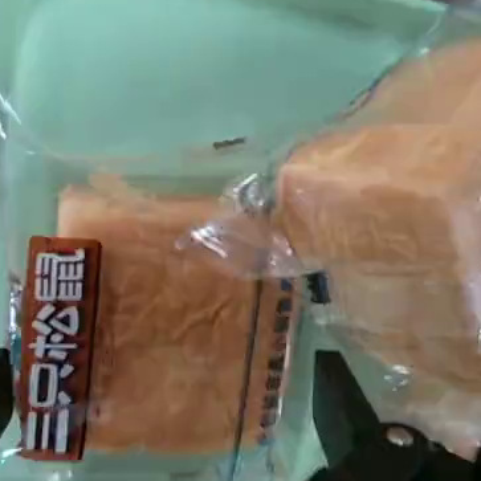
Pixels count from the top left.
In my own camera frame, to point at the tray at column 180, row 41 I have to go up.
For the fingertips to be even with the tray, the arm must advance 3.0 centimetres.
